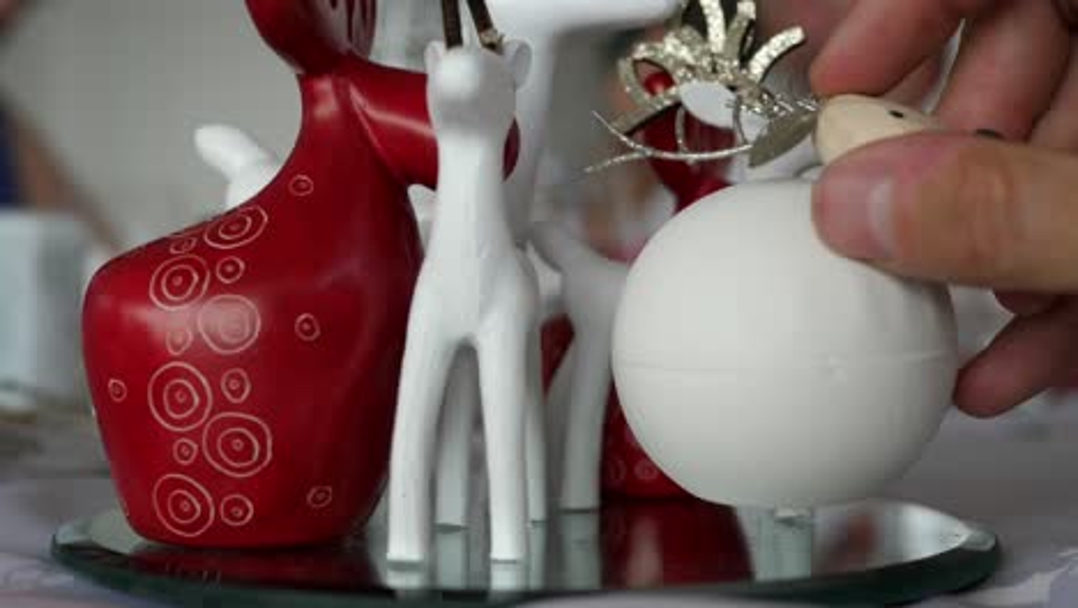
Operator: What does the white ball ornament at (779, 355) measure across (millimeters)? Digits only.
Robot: 49
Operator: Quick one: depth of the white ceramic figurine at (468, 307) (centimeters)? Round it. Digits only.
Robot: 35
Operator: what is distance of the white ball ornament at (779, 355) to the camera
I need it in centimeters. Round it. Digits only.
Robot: 33
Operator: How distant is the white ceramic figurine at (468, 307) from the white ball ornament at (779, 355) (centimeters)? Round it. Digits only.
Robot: 5
